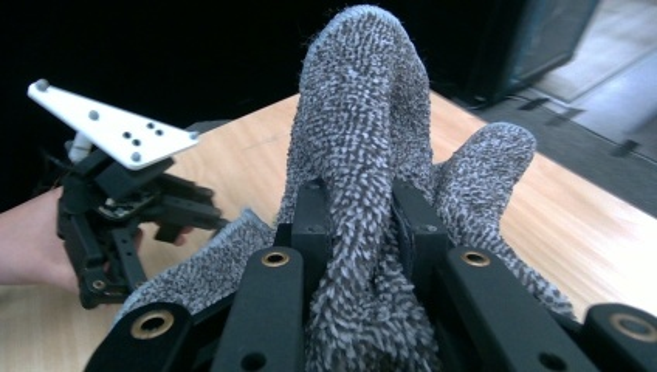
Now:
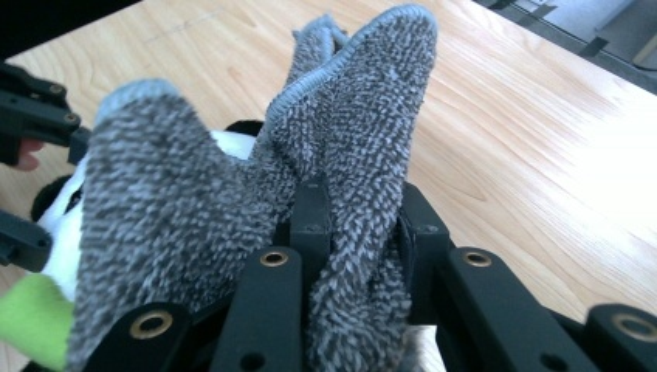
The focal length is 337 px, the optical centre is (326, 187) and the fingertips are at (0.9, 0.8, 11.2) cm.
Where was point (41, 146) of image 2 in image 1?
[191, 230]
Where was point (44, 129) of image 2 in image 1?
[200, 220]
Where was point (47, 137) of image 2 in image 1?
[200, 224]
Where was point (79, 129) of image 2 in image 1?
[220, 219]
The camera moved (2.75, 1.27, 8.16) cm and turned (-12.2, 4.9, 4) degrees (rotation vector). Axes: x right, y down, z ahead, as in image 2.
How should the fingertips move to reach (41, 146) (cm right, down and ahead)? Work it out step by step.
Same point in image 1: (191, 230)
Lens distortion: small
Corrected for the turn = (191, 230) rotated by (12.2, -4.9, -4) degrees = (158, 169)
Parallax in x = 158 - 41 = 117 px
Pixels from centre = 158 - 326 = -168 px
Depth = (focal length * move right - pixels from centre * move ahead) / parallax = (337 * 2.75 - (-168) * 8.16) / 117 = (926.75 - (-1370.88)) / 117 = 2297.63 / 117 = 19.6 cm
Right of the camera ≈ -16.8 cm
Down from the camera ≈ -2.4 cm
From the fingertips = (right, down, depth) - fingertips = (-16.8, -2.4, 19.6) - (0.9, 0.8, 11.2) = (-17.7, -3.2, 8.4) cm
Between the fingers? no
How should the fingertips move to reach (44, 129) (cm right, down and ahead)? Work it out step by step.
Same point in image 1: (200, 220)
Lens distortion: small
Corrected for the turn = (200, 220) rotated by (12.2, -4.9, -4) degrees = (166, 158)
Parallax in x = 166 - 44 = 122 px
Pixels from centre = 166 - 326 = -160 px
Depth = (focal length * move right - pixels from centre * move ahead) / parallax = (337 * 2.75 - (-160) * 8.16) / 122 = (926.75 - (-1305.6)) / 122 = 2232.35 / 122 = 18.3 cm
Right of the camera ≈ -15.5 cm
Down from the camera ≈ -3.2 cm
From the fingertips = (right, down, depth) - fingertips = (-15.5, -3.2, 18.3) - (0.9, 0.8, 11.2) = (-16.4, -4.0, 7.1) cm
Between the fingers? no
